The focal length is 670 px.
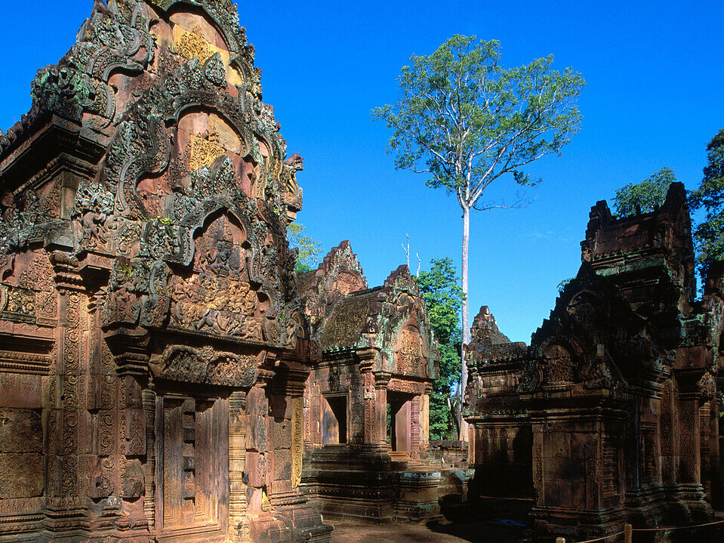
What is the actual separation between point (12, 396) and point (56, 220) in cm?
199

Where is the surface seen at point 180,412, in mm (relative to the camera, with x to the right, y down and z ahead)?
(-2231, 1730, 8215)

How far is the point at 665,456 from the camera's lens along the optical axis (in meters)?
13.3

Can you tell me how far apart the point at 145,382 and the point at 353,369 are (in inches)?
443

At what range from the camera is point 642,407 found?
1186cm

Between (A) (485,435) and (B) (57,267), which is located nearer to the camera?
(B) (57,267)

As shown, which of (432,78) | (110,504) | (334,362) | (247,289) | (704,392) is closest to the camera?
(110,504)

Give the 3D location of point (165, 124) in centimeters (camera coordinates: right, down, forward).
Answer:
(-247, -185, 843)

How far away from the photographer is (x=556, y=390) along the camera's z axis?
390 inches

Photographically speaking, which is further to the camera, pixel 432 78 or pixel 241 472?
pixel 432 78

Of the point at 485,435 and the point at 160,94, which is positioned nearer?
the point at 160,94

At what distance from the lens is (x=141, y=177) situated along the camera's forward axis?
26.4 ft

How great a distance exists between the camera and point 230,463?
8.88 metres

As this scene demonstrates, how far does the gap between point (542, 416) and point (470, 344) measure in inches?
483

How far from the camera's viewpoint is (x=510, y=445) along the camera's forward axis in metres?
20.2

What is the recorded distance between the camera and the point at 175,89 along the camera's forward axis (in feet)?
28.0

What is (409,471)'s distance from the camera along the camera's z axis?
17528 mm

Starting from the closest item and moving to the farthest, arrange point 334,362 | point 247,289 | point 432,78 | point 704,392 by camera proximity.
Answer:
1. point 247,289
2. point 704,392
3. point 334,362
4. point 432,78

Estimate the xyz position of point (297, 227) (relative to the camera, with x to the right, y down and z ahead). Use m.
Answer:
(-3.47, -2.36, 36.28)

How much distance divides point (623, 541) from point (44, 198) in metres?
9.12

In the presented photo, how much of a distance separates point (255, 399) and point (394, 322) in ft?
32.3

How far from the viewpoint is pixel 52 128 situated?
749 cm
